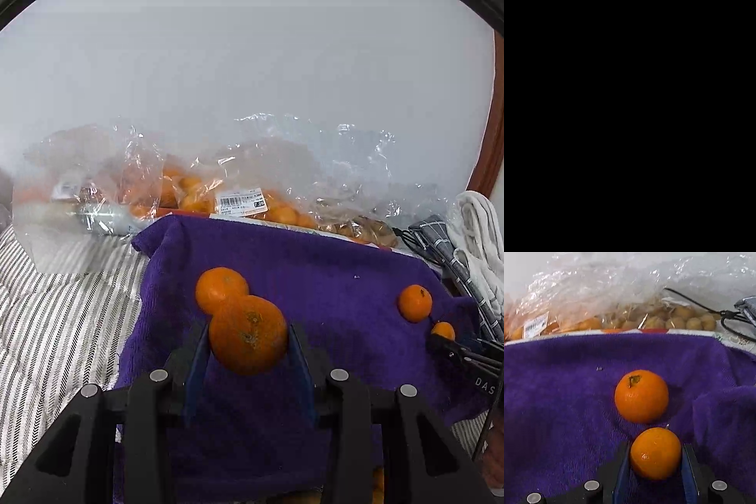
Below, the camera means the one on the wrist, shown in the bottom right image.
Is the width of the loose orange at x=641, y=395 above 0.055 meters? True or false?
False.
Where along the depth axis is the loose orange at x=641, y=395, counting from the camera? No need to be exact.
About 0.13 meters.
